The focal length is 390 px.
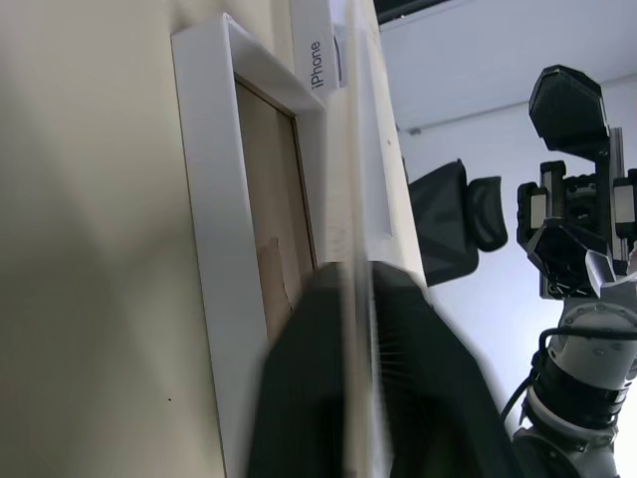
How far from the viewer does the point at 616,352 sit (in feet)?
0.89

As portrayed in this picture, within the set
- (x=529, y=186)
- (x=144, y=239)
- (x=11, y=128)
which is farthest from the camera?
(x=529, y=186)

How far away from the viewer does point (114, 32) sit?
10.4 centimetres

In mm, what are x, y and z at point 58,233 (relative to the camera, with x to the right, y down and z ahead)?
(-56, -1, 83)

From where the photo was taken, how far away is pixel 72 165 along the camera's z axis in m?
0.09

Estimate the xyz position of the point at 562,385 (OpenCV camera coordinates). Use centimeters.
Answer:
(19.0, 11.5, 30.1)

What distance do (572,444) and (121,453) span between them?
13.30 inches

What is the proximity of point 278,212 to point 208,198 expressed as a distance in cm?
6.5

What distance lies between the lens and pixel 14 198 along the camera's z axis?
0.247ft

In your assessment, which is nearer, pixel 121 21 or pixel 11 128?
pixel 11 128

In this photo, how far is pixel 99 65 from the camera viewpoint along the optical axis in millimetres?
99

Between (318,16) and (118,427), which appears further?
(318,16)

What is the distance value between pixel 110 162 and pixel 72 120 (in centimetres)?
1.3

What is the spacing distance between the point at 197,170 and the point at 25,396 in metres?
0.07

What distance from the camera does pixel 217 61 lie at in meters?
0.12

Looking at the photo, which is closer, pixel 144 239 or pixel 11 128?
pixel 11 128

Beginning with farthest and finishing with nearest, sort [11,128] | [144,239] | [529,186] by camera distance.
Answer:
[529,186] → [144,239] → [11,128]

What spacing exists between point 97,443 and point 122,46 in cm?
10.1

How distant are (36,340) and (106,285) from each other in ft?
0.06

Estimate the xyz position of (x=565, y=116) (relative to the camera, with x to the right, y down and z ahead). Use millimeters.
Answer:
(129, -65, 202)

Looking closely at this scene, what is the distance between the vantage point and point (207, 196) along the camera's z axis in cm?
12.3

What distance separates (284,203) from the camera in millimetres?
195

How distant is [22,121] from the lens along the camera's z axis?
3.10 inches
